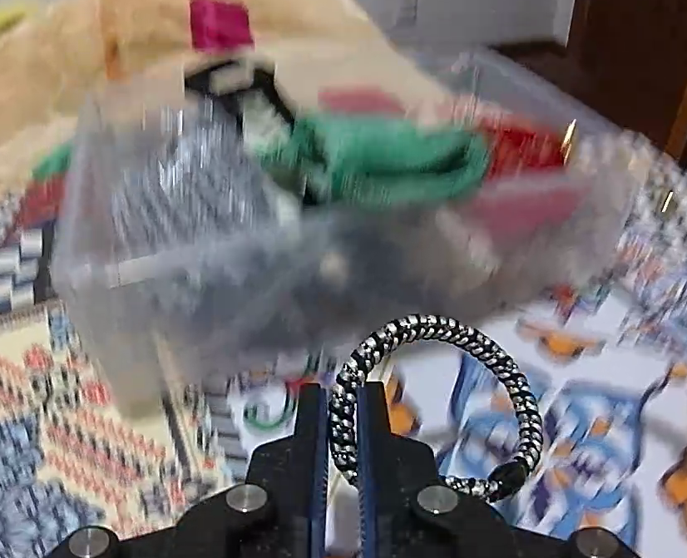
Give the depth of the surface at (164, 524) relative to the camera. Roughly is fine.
About 16 cm from the camera.
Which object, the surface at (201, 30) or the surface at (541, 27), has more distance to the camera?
The surface at (541, 27), I'd say.
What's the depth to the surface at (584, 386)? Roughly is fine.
Maybe 21 cm.
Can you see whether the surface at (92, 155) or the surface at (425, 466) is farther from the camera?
The surface at (92, 155).
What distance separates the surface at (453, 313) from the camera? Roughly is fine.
23 cm or so.
